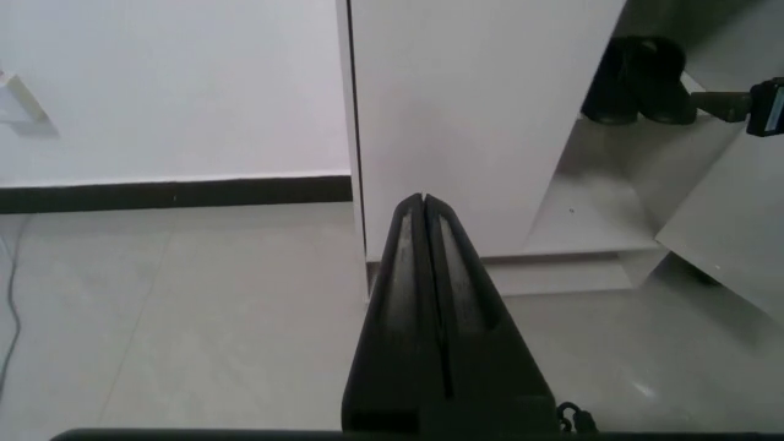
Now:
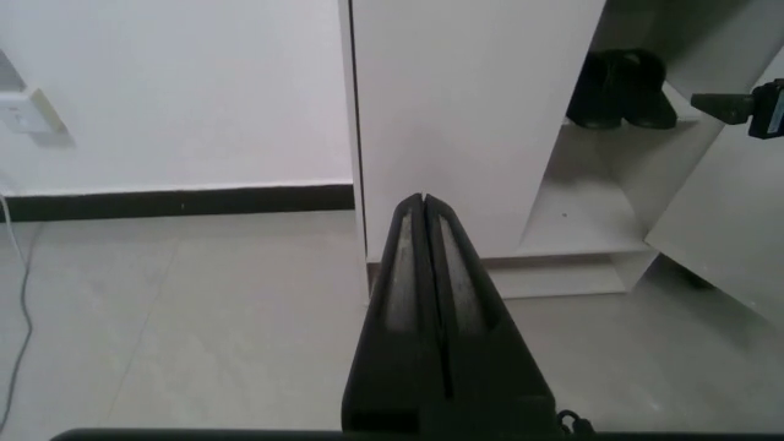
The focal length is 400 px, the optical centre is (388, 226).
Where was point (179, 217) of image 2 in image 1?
[171, 209]
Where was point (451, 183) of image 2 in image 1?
[456, 180]
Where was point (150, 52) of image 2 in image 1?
[134, 36]
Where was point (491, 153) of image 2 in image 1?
[499, 150]
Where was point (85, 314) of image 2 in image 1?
[75, 311]
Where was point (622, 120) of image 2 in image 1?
[638, 115]
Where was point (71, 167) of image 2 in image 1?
[56, 157]
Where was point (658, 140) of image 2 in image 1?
[674, 134]
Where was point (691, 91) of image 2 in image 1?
[712, 82]
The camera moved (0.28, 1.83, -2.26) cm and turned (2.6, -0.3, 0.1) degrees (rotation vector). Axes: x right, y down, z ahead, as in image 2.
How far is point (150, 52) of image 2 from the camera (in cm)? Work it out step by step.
In image 1: (134, 36)
Lens distortion: small
Without the rotation = (134, 36) rotated by (-2.6, 0.3, -0.1) degrees = (142, 59)
Parallax in x = 142 - 150 = -8 px, too small to triangulate
Estimated depth: about 51.3 cm
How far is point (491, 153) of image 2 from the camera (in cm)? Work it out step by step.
In image 1: (499, 150)
Lens distortion: small
Without the rotation = (499, 150) rotated by (-2.6, 0.3, -0.1) degrees = (500, 168)
Parallax in y = 168 - 153 = 15 px
Pixels from centre = 168 - 226 = -58 px
Depth = (focal length * move down - pixels from centre * move ahead) / parallax = (400 * 1.83 - (-58) * (-2.26)) / 15 = (732 - 131.08) / 15 = 600.92 / 15 = 40.1 cm
